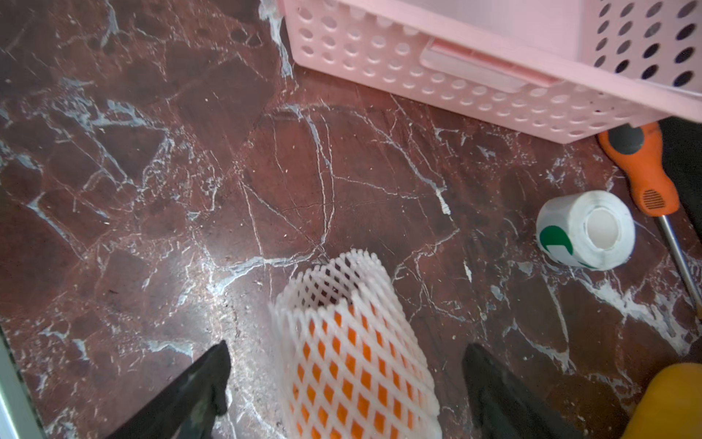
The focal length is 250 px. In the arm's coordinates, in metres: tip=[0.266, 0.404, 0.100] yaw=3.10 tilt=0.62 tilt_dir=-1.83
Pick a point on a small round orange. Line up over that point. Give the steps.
Small round orange: at (344, 387)
Where the gripper would land: (342, 345)
Error right in the image ≈ 0.001 m
Error up in the image ≈ -0.016 m
Image right, in the arm's axes = (cos(yaw), sin(yaw)) = (cos(3.10), sin(3.10)) = (-0.999, 0.042)
Image up, in the arm's axes = (-sin(yaw), cos(yaw)) = (-0.042, -0.999)
Move = error right * image right + error up * image up = 0.001 * (-0.999, 0.042) + (-0.016) * (-0.042, -0.999) = (0.000, 0.016) m
Goal = tip + move = (0.266, 0.404) + (0.000, 0.016) = (0.266, 0.420) m
Distance to move = sqrt(0.000^2 + 0.016^2) = 0.016 m
Already lined up (within 0.02 m)? 0.016 < 0.02, so yes
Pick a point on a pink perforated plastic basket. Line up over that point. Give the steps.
Pink perforated plastic basket: at (456, 95)
Where the gripper would land: (342, 345)
Error right in the image ≈ 0.085 m
Error up in the image ≈ 0.141 m
Image right, in the arm's axes = (cos(yaw), sin(yaw)) = (cos(3.10), sin(3.10)) = (-0.999, 0.042)
Image up, in the arm's axes = (-sin(yaw), cos(yaw)) = (-0.042, -0.999)
Move = error right * image right + error up * image up = 0.085 * (-0.999, 0.042) + 0.141 * (-0.042, -0.999) = (-0.091, -0.137) m
Goal = tip + move = (0.266, 0.404) + (-0.091, -0.137) = (0.175, 0.267) m
Distance to move = sqrt((-0.091)^2 + (-0.137)^2) = 0.164 m
Already lined up (within 0.02 m)? 0.164 >= 0.02, so no
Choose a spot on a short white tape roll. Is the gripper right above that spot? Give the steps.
Short white tape roll: at (587, 232)
Where the gripper would land: (342, 345)
Error right in the image ≈ 0.182 m
Error up in the image ≈ 0.052 m
Image right, in the arm's axes = (cos(yaw), sin(yaw)) = (cos(3.10), sin(3.10)) = (-0.999, 0.042)
Image up, in the arm's axes = (-sin(yaw), cos(yaw)) = (-0.042, -0.999)
Move = error right * image right + error up * image up = 0.182 * (-0.999, 0.042) + 0.052 * (-0.042, -0.999) = (-0.184, -0.044) m
Goal = tip + move = (0.266, 0.404) + (-0.184, -0.044) = (0.082, 0.360) m
Distance to move = sqrt((-0.184)^2 + (-0.044)^2) = 0.189 m
Lined up (within 0.02 m)? 0.189 >= 0.02, so no
